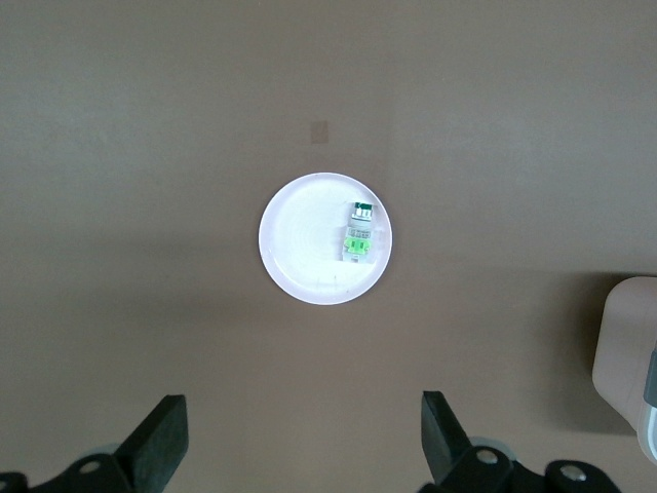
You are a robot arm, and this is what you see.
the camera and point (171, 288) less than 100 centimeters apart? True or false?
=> true
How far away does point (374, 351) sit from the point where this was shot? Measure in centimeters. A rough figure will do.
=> 60 centimeters
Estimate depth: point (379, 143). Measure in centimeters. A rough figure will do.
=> 55 centimeters
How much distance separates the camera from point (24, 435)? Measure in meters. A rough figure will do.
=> 0.61 meters
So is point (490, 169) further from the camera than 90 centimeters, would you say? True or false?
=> false
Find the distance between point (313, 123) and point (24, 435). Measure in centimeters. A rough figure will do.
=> 65 centimeters
